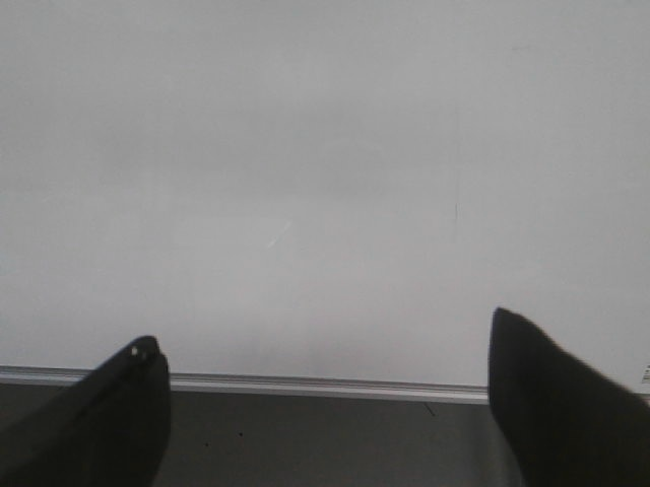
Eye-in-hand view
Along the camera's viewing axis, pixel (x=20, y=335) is 14.8 inches out.
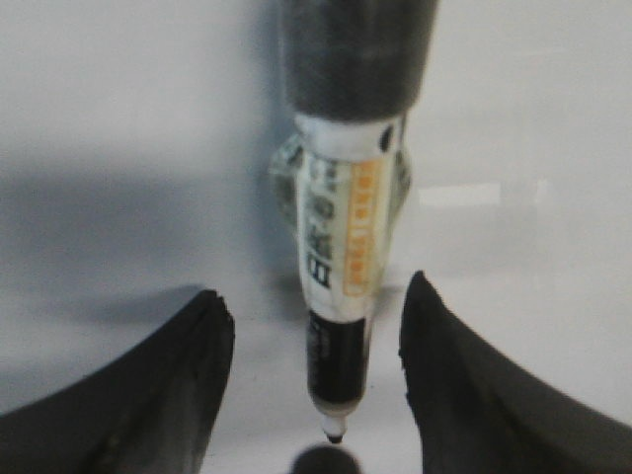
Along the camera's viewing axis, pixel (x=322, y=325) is 4.0 inches out.
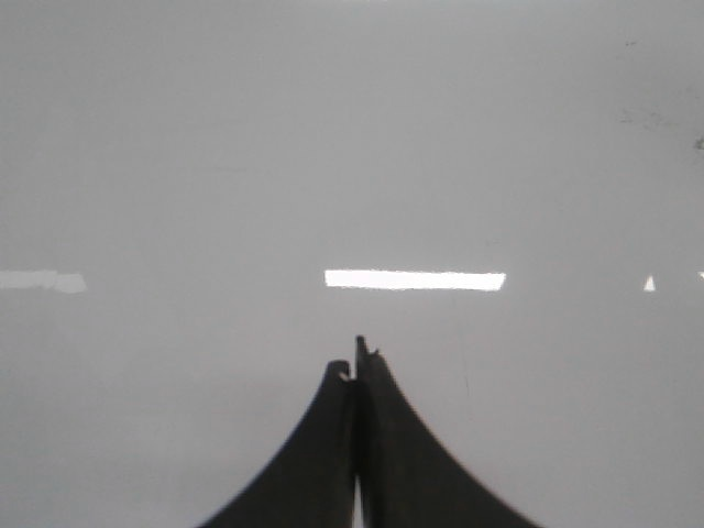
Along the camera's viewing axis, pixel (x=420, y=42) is 15.2 inches out.
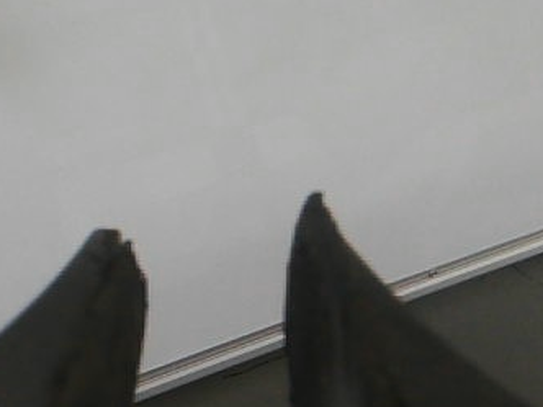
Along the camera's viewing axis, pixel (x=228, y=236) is 17.8 inches out.
